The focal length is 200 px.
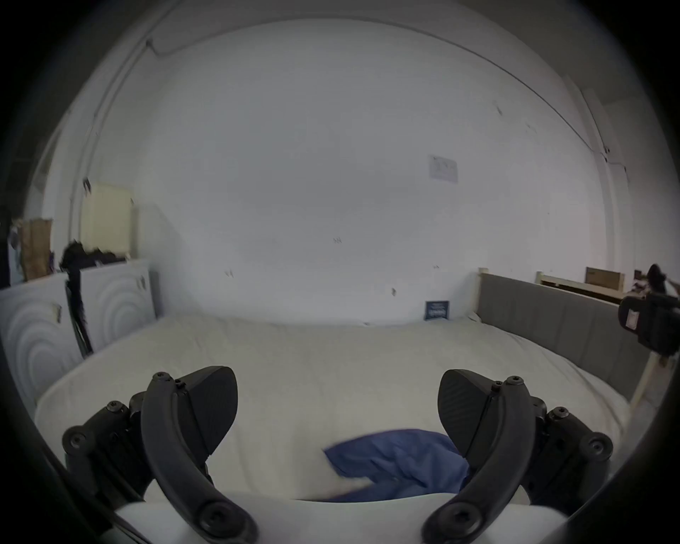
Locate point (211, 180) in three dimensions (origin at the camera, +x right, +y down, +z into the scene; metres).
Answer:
(-0.806, -0.579, 1.008)

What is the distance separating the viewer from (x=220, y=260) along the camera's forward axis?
3.534 ft

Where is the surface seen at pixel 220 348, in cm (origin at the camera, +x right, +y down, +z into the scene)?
(-49.3, 31.1, 70.3)

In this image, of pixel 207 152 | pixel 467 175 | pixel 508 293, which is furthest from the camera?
pixel 467 175

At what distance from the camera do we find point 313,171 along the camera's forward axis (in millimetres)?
1048

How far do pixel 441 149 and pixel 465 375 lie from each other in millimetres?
1454

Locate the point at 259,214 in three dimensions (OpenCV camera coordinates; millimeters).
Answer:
(-458, -334, 1061)

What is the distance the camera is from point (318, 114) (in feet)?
3.256

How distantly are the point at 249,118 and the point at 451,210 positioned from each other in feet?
4.696

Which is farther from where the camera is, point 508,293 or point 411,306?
point 411,306

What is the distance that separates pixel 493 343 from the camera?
74.3cm

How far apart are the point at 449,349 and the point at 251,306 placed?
3.536 feet

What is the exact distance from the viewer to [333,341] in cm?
88.3

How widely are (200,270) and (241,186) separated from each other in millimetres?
576

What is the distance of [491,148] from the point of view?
3.527 feet

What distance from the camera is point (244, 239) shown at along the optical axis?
1.074 m

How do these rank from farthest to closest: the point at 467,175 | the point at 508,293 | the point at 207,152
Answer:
the point at 467,175 → the point at 207,152 → the point at 508,293

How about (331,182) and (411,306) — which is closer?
(331,182)

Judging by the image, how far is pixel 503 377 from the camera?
49.6 cm

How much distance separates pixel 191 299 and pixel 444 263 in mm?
1657

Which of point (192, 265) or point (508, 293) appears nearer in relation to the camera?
point (508, 293)

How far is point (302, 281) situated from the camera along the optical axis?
111.9cm

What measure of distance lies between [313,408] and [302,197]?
1.004 metres
